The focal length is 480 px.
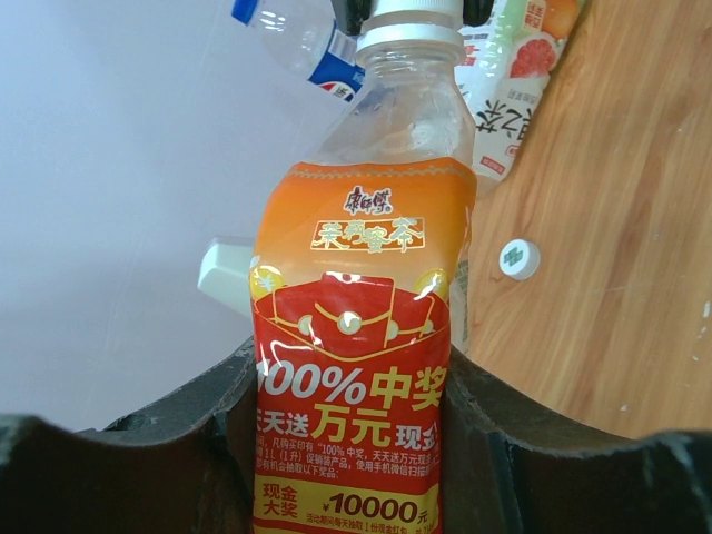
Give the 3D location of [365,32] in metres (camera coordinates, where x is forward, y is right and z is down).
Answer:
(0.128, 0.002, -0.062)

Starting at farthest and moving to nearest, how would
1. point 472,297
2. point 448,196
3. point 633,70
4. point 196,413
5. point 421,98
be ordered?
point 472,297
point 633,70
point 421,98
point 448,196
point 196,413

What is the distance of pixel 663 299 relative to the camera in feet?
0.896

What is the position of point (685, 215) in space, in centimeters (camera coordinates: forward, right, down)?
(27.6, 19.1, -3.0)

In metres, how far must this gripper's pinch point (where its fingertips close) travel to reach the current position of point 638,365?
0.210

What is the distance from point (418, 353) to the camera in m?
0.093

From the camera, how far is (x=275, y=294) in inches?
3.92

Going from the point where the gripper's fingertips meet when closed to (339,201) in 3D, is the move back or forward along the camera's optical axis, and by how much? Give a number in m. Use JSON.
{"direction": "back", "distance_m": 0.044}

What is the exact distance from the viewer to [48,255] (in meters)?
0.562

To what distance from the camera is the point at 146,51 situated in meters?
0.582

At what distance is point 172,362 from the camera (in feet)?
2.092

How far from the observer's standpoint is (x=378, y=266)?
0.096 m

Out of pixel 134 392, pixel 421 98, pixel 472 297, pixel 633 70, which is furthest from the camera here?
pixel 134 392

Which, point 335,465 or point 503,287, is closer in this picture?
point 335,465

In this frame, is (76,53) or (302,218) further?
(76,53)

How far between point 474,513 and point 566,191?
0.323 m

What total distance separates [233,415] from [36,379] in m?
0.623

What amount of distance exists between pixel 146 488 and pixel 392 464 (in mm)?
54

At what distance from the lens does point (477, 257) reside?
0.416 meters

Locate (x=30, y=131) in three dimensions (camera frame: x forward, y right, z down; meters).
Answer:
(0.541, -0.369, -0.153)

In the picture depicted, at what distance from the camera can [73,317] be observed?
58.1 centimetres

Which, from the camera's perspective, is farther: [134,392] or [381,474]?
[134,392]

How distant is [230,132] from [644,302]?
0.525m

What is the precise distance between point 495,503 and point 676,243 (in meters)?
0.272

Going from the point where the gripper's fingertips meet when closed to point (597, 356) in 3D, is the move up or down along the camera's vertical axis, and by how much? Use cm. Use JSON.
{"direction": "down", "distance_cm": 3.7}

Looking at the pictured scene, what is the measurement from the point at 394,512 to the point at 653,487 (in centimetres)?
6.3

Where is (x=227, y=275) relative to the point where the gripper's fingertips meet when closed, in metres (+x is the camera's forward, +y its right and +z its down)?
(0.245, -0.104, -0.012)
